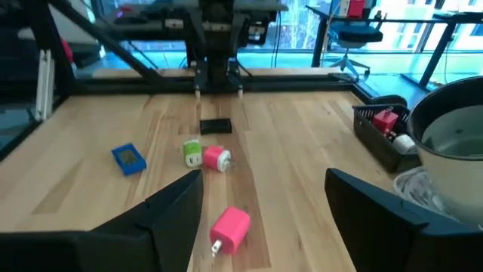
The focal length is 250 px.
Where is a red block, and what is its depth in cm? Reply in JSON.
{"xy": [386, 120], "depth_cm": 43.8}
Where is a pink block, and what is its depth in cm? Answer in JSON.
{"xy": [230, 227], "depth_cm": 27.3}
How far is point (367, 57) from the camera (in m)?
3.489
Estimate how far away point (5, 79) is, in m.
0.585
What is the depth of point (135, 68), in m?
0.568
